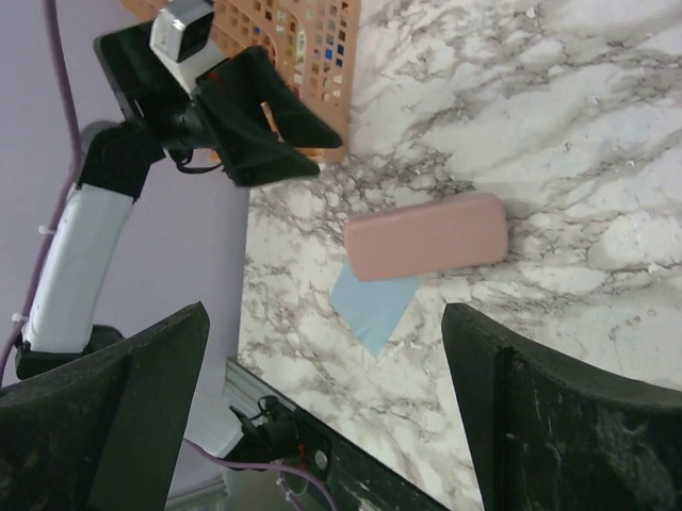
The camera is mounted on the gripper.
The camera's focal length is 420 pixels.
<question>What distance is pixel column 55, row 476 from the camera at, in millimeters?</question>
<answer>69 mm</answer>
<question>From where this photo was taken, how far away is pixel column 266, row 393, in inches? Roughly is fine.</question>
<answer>32 in</answer>
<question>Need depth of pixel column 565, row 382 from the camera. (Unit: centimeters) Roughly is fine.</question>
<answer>8 cm</answer>
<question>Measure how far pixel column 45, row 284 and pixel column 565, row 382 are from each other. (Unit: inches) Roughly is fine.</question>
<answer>18 in</answer>
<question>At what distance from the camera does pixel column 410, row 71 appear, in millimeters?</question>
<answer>555 mm</answer>
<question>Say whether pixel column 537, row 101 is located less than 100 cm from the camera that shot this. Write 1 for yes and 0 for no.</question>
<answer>1</answer>
